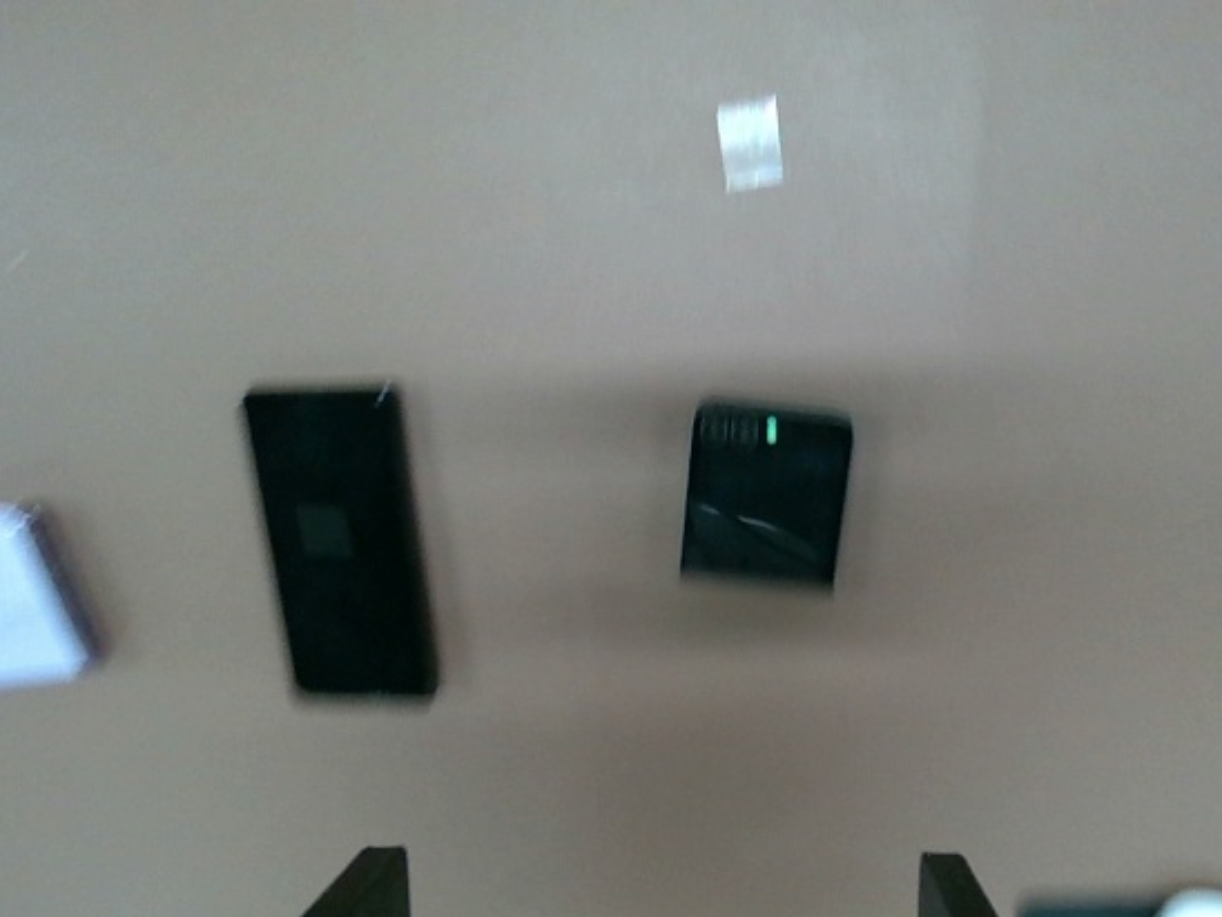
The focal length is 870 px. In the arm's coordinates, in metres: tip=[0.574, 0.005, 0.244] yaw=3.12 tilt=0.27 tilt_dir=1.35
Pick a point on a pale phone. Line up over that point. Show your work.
Pale phone: at (39, 596)
Spot straight below the gripper: (723, 502)
Offset right in the picture ≈ -0.329 m
Offset up in the picture ≈ -0.043 m
Picture right, in the arm's axes = (cos(yaw), sin(yaw)) = (cos(3.12), sin(3.12)) = (-1.000, 0.022)
Picture up, in the arm's axes = (-sin(yaw), cos(yaw)) = (-0.022, -1.000)
Move = offset right · picture right + offset up · picture up = -0.329 · (-1.000, 0.022) + (-0.043) · (-0.022, -1.000) = (0.330, 0.036) m
Goal = tip + move = (0.574, 0.005) + (0.330, 0.036) = (0.904, 0.041) m
Length of the move = √(0.330² + 0.036²) = 0.332 m
Lined up before the move (within 0.02 m)? 0.332 ≥ 0.02, so no
